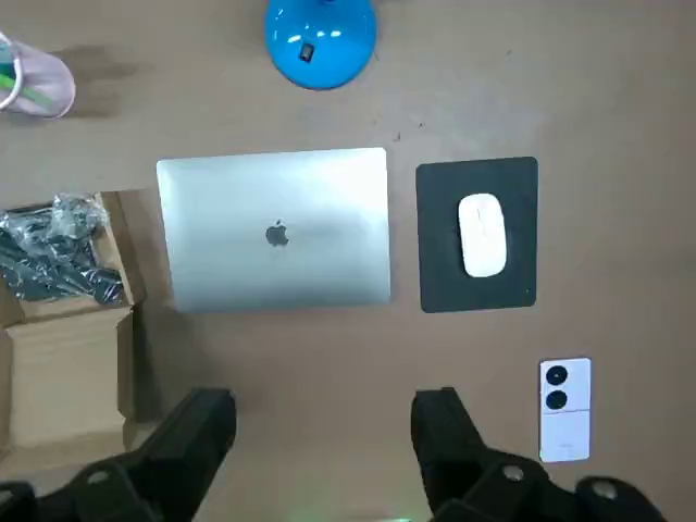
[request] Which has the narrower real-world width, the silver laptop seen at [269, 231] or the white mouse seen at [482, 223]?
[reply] the white mouse
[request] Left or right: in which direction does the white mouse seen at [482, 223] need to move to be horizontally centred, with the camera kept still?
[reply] left
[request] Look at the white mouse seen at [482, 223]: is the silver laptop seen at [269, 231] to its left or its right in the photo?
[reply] left
